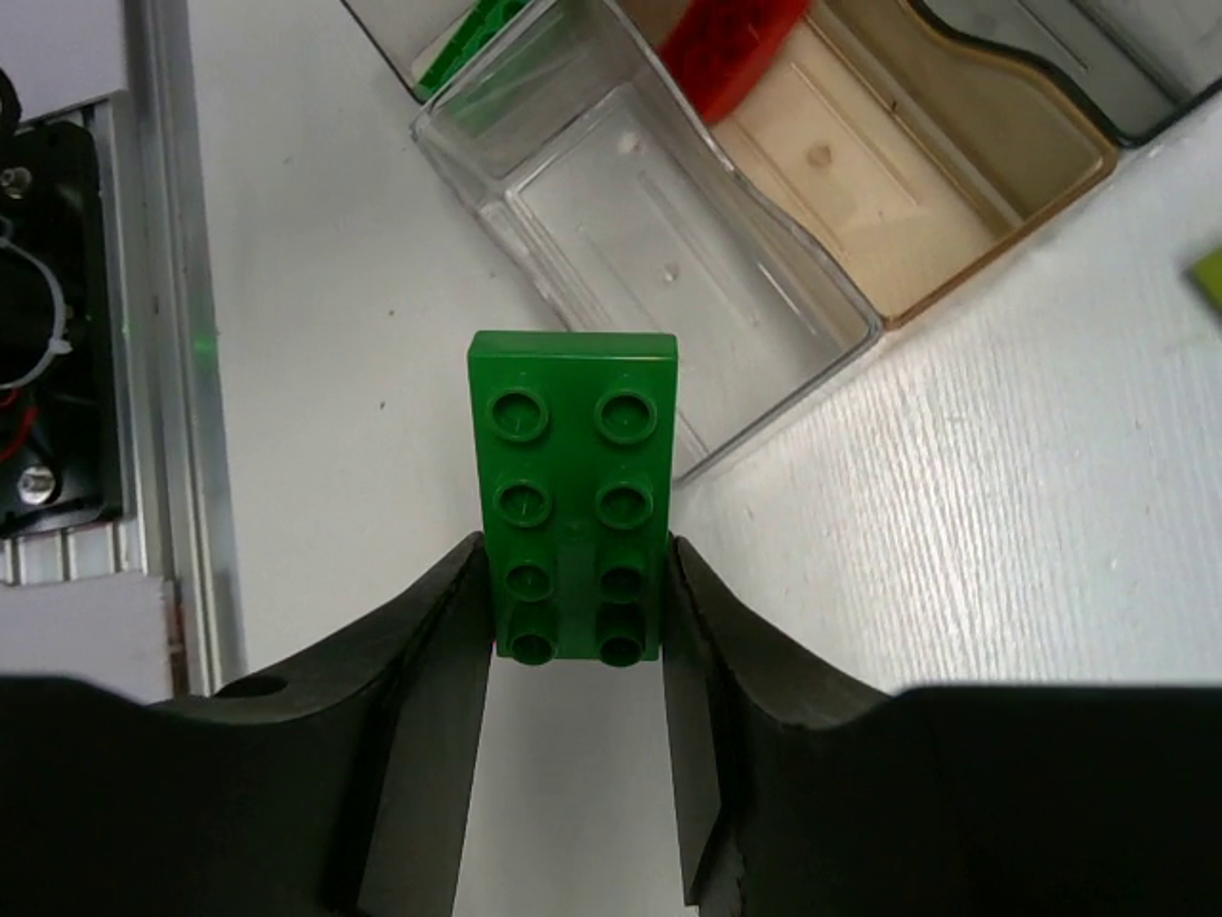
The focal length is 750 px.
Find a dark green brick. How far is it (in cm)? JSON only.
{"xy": [569, 409], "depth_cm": 11.6}
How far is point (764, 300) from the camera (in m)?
0.290
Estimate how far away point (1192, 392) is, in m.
0.254
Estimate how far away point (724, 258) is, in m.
0.295
